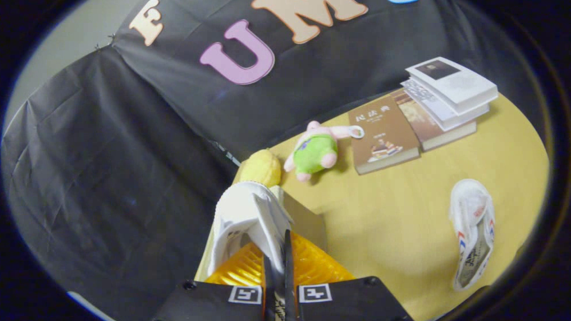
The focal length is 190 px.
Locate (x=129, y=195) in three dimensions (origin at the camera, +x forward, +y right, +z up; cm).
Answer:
(58.2, -66.3, -16.9)

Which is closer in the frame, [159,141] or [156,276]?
[156,276]

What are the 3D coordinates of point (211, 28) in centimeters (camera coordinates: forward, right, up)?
(57.4, -31.9, 67.1)

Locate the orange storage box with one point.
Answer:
(310, 264)

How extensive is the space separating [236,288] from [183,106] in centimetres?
109.0

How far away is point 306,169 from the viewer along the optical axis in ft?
1.63

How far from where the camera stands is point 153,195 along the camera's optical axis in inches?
26.79

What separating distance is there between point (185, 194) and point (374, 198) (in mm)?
831

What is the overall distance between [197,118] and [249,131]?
321 mm

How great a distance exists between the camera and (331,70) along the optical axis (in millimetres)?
674

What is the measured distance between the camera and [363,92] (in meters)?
0.72

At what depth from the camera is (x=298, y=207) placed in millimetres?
348

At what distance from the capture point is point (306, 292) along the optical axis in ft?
0.20

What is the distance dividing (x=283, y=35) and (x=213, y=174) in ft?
2.94

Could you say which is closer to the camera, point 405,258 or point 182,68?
point 405,258

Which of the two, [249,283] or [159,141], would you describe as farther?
[159,141]

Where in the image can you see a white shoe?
(250, 221)

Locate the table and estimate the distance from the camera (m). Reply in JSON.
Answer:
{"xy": [396, 218], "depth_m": 0.316}

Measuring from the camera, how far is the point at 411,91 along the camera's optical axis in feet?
1.42

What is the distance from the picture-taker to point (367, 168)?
0.43 m
